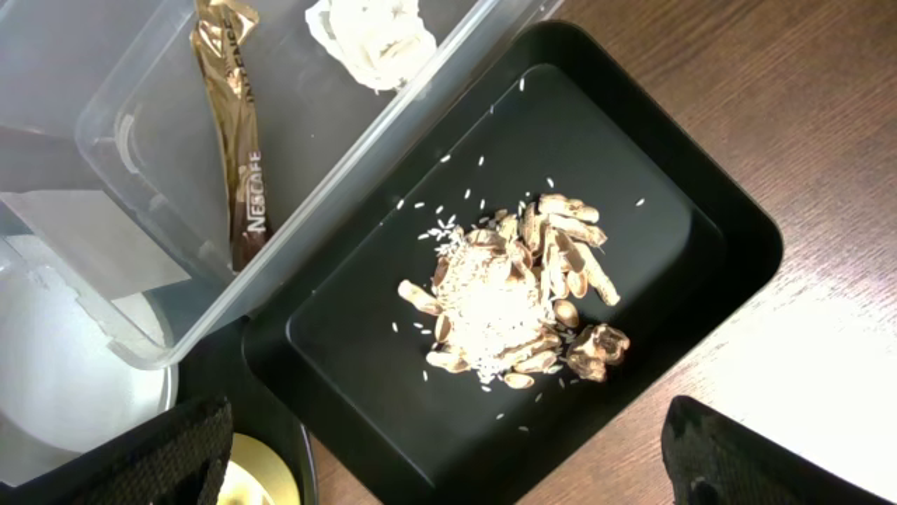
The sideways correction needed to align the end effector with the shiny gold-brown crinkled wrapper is 13.3 cm left.
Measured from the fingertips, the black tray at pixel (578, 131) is 23.0 cm away.
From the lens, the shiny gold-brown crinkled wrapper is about 27.5 cm away.
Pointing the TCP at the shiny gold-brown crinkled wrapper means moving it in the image up.
